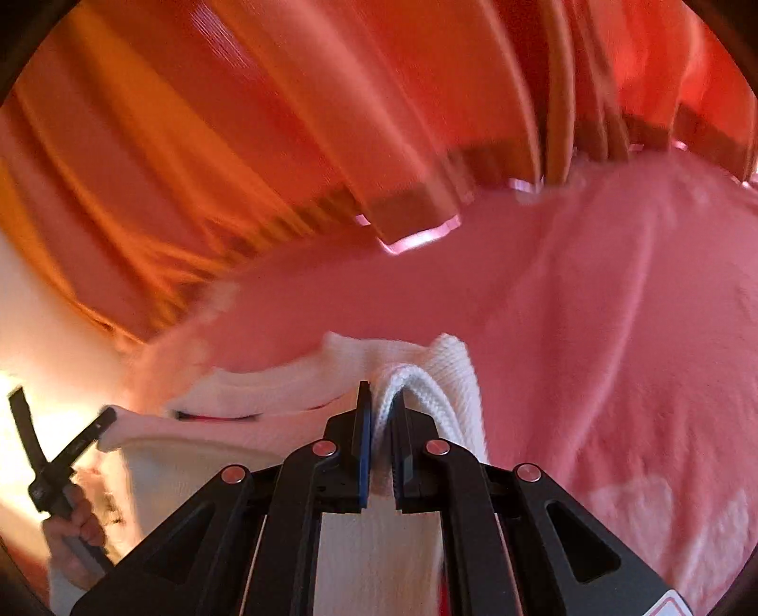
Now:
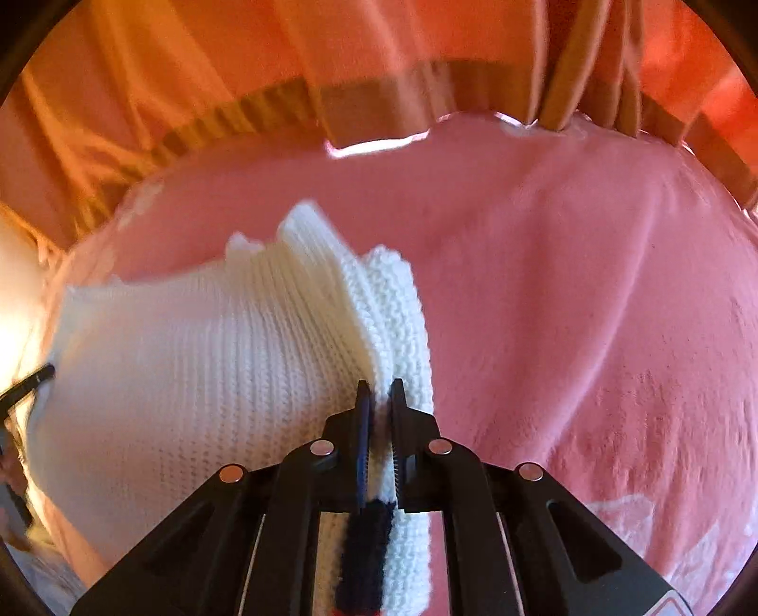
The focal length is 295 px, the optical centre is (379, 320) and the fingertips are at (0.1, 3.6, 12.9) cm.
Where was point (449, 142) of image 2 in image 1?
[477, 224]
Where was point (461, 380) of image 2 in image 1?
[506, 419]
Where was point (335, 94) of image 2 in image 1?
[380, 205]
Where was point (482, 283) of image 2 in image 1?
[515, 349]
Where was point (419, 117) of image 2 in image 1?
[450, 208]
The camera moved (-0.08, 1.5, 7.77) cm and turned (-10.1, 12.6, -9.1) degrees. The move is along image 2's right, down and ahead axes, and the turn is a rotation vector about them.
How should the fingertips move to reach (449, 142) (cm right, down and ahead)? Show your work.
Same point in image 1: (477, 224)
Lens distortion: too large to triangulate
Depth: about 23.4 cm
Right of the camera: about 6.6 cm
Down from the camera: about -16.6 cm
Offset = (right, down, depth) - fingertips = (6.6, -16.6, 23.4) - (0.1, 3.6, 12.9) = (6.5, -20.2, 10.5) cm
Would closing now pinch that exact spot? no
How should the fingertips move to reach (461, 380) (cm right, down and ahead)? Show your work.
Same point in image 1: (506, 419)
Lens distortion: too large to triangulate
Depth: about 13.9 cm
Right of the camera: about 4.0 cm
Down from the camera: about 3.0 cm
Offset = (right, down, depth) - fingertips = (4.0, 3.0, 13.9) - (0.1, 3.6, 12.9) = (3.9, -0.6, 1.0) cm
Would closing now pinch that exact spot? maybe
